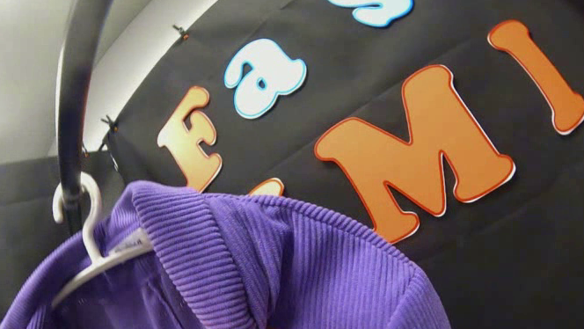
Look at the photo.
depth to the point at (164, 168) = 902 mm.
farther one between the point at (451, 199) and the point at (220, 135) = The point at (220, 135).
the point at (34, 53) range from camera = 920 mm.
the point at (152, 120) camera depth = 960 mm.
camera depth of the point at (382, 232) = 595 mm.
